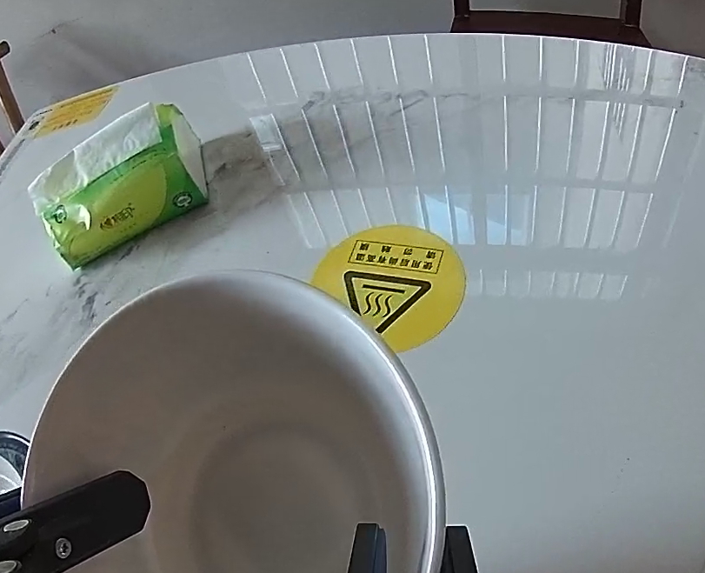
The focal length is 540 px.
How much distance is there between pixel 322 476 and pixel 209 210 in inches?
12.21

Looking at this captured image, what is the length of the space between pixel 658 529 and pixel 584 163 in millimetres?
260

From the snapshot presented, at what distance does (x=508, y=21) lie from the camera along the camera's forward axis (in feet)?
2.88

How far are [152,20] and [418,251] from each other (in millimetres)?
1096

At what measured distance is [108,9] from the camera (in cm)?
106.1

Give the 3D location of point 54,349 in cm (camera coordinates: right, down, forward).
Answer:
(-23.9, 3.8, 37.9)

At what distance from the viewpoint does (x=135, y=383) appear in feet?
0.47

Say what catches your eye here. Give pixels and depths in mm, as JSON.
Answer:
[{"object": "bowl", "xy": [234, 476], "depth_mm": 158}]

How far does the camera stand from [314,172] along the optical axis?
0.41 metres

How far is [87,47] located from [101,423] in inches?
53.35

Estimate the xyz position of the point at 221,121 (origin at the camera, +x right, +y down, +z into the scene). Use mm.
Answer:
(-127, -164, 494)

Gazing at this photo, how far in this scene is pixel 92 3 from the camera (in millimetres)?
1043

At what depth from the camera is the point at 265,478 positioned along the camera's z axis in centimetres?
15.6

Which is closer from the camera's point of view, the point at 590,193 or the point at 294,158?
the point at 590,193

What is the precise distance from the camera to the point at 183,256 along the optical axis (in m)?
0.39

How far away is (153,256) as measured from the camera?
0.40 meters

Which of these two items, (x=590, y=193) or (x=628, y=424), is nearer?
(x=628, y=424)

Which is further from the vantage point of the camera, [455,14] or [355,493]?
[455,14]
